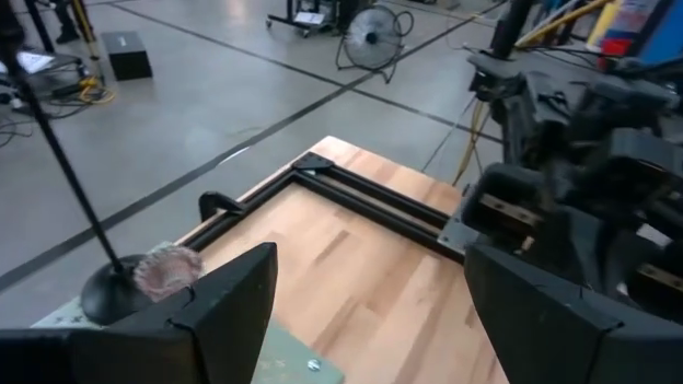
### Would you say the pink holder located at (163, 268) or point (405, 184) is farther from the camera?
Point (405, 184).

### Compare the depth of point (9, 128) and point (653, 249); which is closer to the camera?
Looks like point (653, 249).

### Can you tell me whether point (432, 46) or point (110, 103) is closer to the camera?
Point (110, 103), by the look of it.

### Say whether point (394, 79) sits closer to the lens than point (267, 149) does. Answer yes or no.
No

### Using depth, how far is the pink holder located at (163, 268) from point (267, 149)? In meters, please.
Roughly 2.14 meters.

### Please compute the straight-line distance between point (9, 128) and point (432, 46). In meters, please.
I get 4.17 meters.

